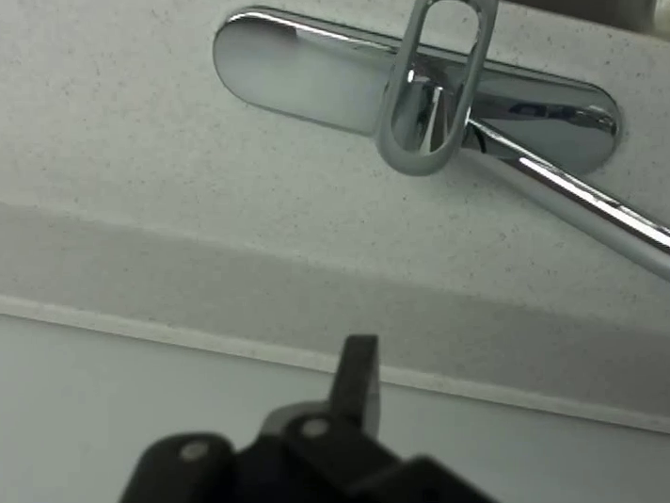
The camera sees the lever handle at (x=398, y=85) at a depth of 30.9 cm.
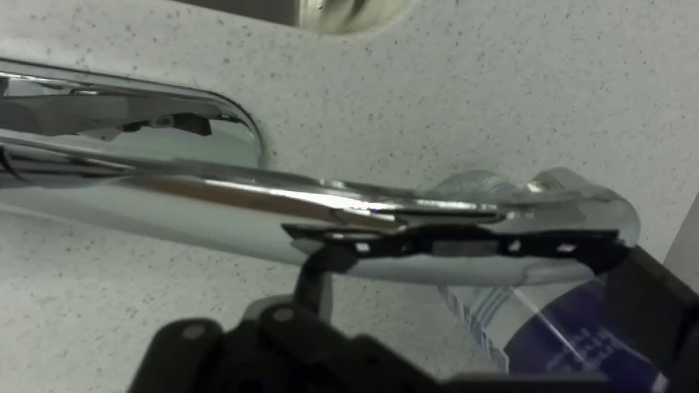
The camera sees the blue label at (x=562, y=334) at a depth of 21.1 cm.
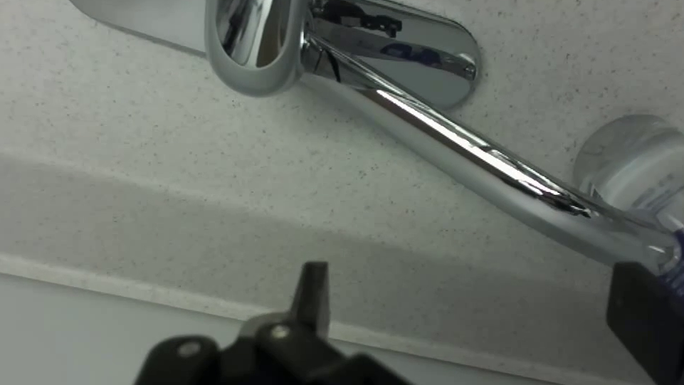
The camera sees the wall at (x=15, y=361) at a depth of 24.9 cm.
